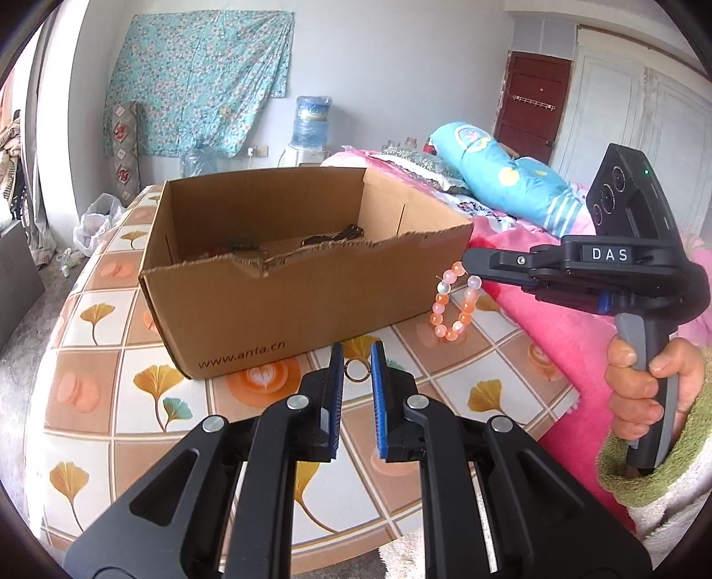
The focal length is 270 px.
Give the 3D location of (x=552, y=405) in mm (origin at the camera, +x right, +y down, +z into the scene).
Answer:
(206, 129, 214)

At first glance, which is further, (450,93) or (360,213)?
(450,93)

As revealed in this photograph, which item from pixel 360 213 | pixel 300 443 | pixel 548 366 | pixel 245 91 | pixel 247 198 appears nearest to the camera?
pixel 300 443

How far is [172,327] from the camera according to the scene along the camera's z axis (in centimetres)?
15.2

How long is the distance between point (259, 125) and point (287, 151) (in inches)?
11.92

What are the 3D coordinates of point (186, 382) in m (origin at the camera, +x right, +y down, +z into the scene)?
(-0.146, 0.084, 0.188)

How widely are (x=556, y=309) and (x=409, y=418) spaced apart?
34.9cm

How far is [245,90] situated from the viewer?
4.714 feet

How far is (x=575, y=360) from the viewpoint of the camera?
0.255m

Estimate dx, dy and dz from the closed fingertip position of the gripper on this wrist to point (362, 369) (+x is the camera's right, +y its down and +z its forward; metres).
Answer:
(0.004, 0.043, 0.110)

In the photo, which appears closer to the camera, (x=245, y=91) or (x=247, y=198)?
(x=247, y=198)

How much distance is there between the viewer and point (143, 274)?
122 millimetres

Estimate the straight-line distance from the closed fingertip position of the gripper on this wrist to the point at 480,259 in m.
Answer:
0.094

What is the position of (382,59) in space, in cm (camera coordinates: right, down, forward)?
(19.4, -182.1, 167.4)

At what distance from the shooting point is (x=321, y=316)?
0.733 feet

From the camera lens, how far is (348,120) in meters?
1.917

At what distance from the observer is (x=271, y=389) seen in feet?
0.676

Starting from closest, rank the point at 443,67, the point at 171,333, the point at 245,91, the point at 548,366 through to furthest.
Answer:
the point at 171,333
the point at 548,366
the point at 245,91
the point at 443,67

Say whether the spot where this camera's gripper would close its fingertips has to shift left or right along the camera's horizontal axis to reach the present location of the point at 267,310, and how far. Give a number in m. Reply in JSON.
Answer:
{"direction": "left", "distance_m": 0.065}

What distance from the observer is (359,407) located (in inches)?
8.17

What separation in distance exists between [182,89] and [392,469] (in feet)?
7.055

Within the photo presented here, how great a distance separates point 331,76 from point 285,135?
59.1 centimetres

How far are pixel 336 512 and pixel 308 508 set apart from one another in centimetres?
1.9

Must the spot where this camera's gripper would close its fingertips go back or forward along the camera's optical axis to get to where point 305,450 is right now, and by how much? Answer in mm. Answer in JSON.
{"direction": "back", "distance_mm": 65}

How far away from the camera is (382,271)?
0.748ft

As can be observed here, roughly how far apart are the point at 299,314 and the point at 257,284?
0.161ft
